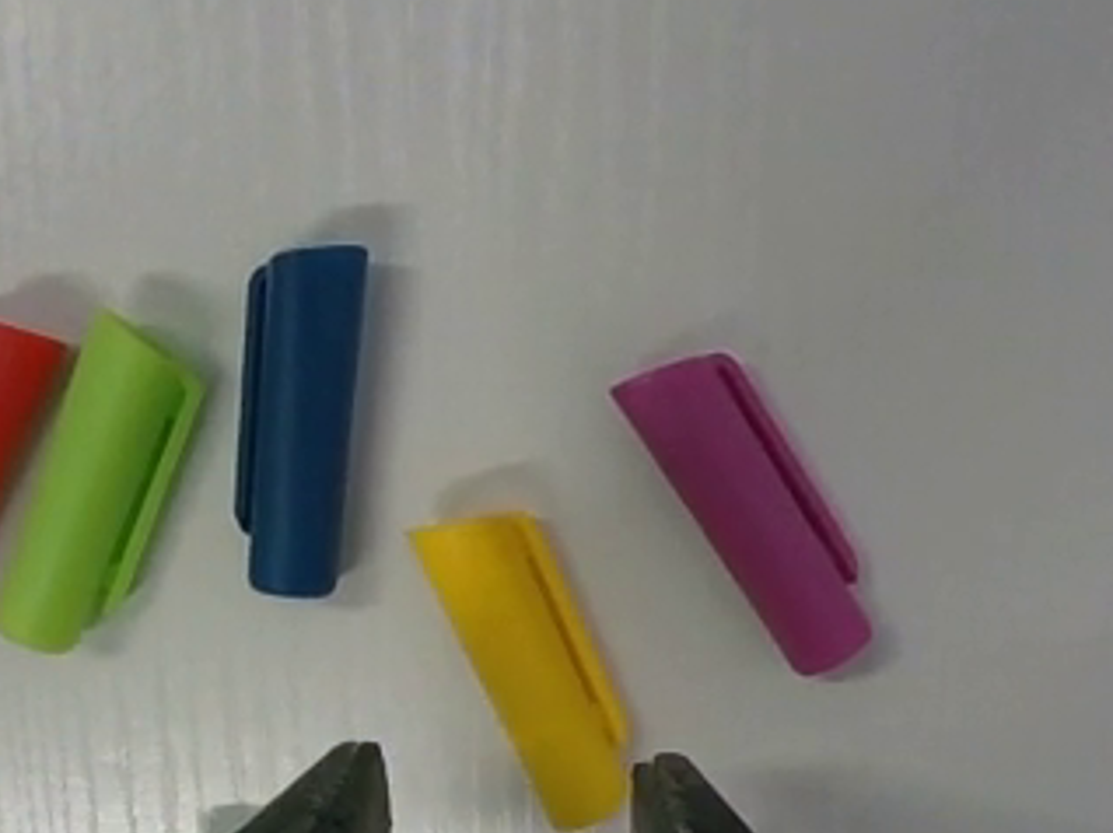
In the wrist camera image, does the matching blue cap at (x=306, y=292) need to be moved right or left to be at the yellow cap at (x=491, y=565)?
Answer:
Right.
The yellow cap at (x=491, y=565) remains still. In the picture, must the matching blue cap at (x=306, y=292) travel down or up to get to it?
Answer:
Down.
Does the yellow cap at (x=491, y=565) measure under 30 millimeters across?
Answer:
Yes.
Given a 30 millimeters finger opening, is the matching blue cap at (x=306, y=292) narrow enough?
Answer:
Yes.
